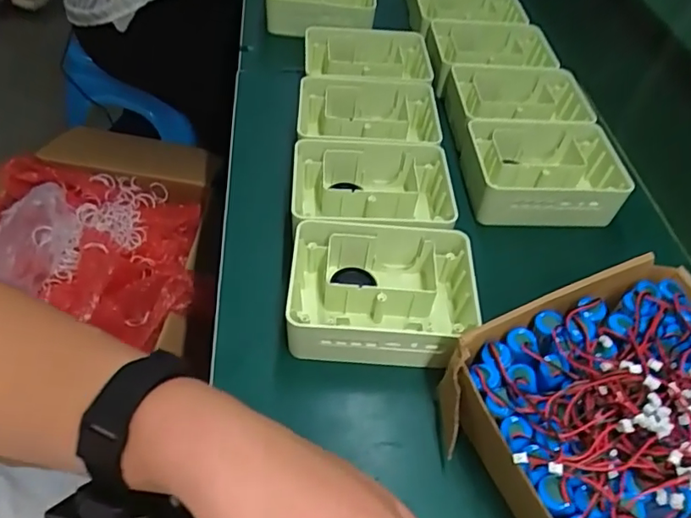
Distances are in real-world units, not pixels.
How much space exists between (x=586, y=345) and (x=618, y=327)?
0.03 meters

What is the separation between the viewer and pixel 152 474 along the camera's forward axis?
0.26 m

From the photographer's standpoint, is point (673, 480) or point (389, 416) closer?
point (673, 480)

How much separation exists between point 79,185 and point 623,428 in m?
0.99

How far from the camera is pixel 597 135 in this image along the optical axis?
0.57 metres

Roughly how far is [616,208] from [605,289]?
16.6 cm

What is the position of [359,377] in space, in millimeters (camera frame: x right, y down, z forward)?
(11, 94, 438)

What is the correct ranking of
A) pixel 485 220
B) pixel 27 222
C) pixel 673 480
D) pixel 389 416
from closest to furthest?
pixel 673 480 < pixel 389 416 < pixel 485 220 < pixel 27 222

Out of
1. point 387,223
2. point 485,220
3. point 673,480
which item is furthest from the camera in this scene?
point 485,220

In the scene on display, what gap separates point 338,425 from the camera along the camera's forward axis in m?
0.39

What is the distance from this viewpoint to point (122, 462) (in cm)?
26.7

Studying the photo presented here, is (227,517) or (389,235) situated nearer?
(227,517)

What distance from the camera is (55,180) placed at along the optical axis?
1.01 metres

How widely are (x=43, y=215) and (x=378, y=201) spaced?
668 millimetres

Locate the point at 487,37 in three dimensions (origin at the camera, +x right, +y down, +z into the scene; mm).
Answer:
(178, -278, 691)

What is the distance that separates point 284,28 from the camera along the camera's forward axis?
2.374 feet

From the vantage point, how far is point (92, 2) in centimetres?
101.1

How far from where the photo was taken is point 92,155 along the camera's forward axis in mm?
1237

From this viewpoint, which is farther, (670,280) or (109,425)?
(670,280)

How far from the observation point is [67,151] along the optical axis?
127.3 cm

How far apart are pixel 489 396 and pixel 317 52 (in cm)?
48.1

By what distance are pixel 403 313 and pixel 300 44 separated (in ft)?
1.43

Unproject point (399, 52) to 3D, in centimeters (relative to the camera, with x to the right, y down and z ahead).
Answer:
(6.3, -24.2, 64.8)
